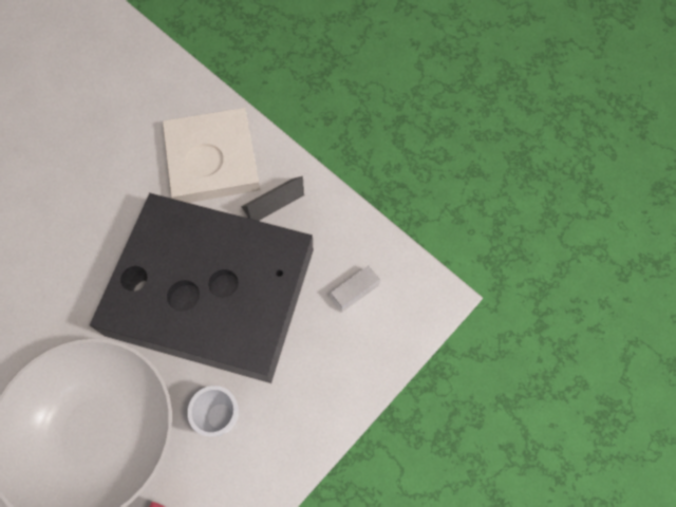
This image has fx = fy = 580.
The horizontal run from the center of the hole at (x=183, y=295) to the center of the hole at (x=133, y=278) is 55 millimeters.
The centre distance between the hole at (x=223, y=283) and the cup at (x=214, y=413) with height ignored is 126 millimeters.
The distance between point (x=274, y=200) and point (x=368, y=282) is 140 millimeters.
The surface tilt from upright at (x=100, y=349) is 26°.
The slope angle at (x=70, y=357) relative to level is 59°.
